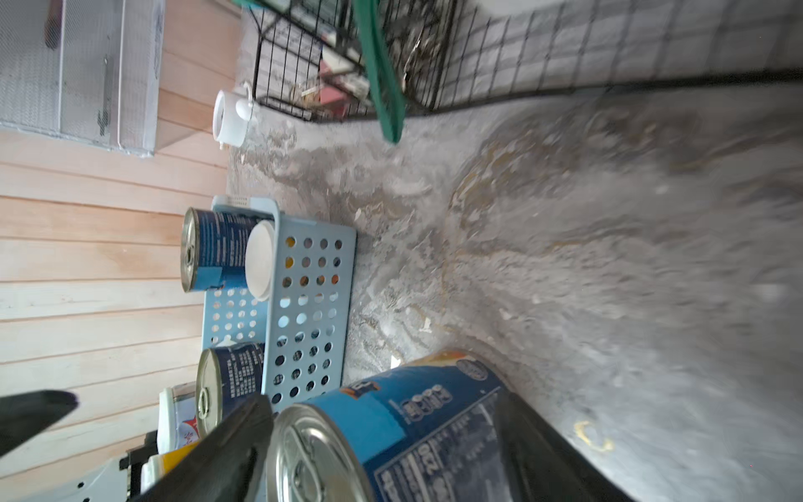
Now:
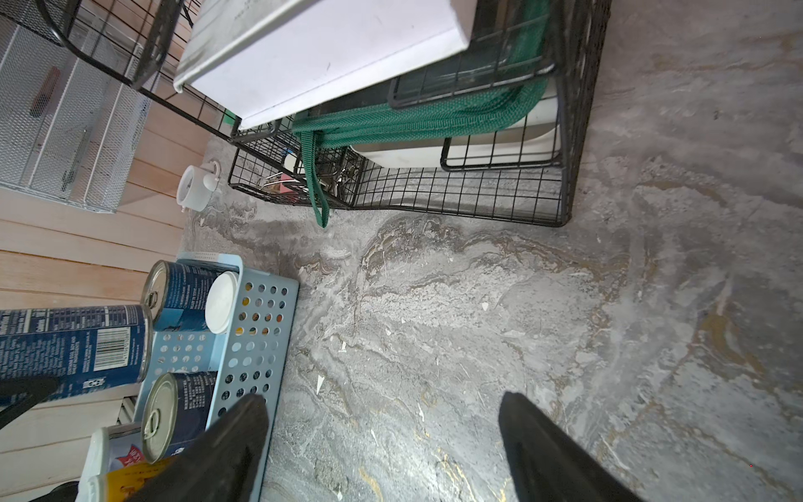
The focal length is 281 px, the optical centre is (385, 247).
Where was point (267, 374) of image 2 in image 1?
[327, 348]
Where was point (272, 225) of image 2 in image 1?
[316, 155]
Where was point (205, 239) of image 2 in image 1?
[248, 179]
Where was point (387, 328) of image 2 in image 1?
[503, 308]
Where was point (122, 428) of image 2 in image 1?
[186, 390]
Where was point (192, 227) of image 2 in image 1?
[234, 166]
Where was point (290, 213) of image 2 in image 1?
[338, 135]
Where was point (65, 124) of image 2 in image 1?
[84, 54]
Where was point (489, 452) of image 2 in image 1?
out of view
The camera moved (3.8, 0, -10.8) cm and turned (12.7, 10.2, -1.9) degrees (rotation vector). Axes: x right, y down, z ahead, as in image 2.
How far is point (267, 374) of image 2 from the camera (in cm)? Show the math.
In image 1: (327, 348)
Lens distortion: small, but non-square pixels can throw off triangulation
Depth ≈ 33.5 cm
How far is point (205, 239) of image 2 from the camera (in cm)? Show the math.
In image 1: (248, 179)
Lens distortion: small
Without the rotation = (248, 179) rotated by (-12.7, -10.2, 1.9) degrees = (187, 233)
Parallax in x = 187 − 205 = -18 px
Pixels from centre = 187 − 385 = -198 px
Depth = (focal length × move right − pixels from centre × move ahead) / parallax = (281 × 3.8 − (-198) × (-10.8)) / (-18) = (1067.8 − 2138.4) / (-18) = -1070.6 / (-18) = 59.5 cm
